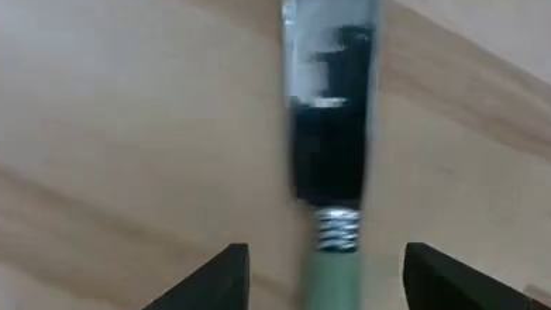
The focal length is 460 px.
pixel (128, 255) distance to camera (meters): 0.118
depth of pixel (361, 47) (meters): 0.100
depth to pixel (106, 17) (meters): 0.106
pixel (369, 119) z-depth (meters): 0.104
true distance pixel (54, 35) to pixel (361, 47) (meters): 0.070
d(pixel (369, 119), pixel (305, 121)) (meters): 0.015
